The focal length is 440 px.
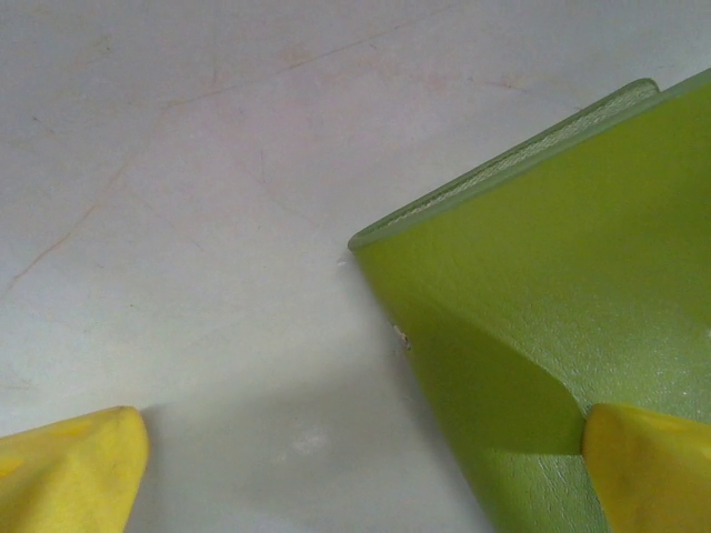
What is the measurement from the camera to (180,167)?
0.299ft

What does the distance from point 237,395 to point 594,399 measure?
0.078m

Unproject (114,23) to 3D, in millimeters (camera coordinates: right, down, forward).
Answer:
(-48, -48, 86)

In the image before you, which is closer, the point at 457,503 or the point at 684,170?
the point at 684,170

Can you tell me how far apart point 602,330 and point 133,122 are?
0.343 ft

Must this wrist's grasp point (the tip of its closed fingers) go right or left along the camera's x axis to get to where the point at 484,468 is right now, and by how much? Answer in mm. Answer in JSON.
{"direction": "right", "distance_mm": 26}

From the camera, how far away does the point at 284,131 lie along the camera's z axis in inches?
3.60

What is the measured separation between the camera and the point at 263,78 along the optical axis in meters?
0.090

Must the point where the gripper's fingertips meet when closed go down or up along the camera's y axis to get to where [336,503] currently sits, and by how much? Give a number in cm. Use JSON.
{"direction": "down", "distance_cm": 2.3}

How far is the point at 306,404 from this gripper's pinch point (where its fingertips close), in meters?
0.016

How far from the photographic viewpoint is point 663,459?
0.230ft

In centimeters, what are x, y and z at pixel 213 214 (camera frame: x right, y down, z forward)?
(-3.0, -1.1, 9.3)

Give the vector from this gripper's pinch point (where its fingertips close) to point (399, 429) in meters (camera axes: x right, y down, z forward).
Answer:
(0.009, 0.004, 0.010)

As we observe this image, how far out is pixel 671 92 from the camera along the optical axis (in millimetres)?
83

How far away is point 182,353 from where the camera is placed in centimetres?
9.7

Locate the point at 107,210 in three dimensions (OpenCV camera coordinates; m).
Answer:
(-0.052, -0.012, 0.091)

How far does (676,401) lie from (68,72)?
0.144 metres

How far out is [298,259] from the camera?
0.314 feet

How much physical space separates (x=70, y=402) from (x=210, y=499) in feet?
0.128

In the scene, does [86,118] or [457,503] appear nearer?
[86,118]

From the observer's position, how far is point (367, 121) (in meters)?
0.092

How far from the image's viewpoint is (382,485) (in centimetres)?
10.6

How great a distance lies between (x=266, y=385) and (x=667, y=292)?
0.287 ft

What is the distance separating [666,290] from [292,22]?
0.306 feet
